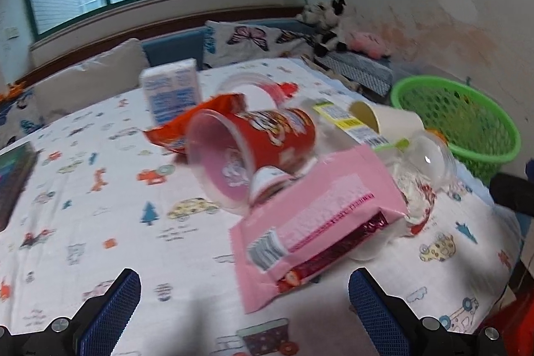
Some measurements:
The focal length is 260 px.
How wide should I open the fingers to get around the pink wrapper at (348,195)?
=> 5.5 centimetres
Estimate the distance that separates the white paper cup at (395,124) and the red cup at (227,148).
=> 18.2 centimetres
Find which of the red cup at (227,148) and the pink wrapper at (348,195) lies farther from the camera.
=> the red cup
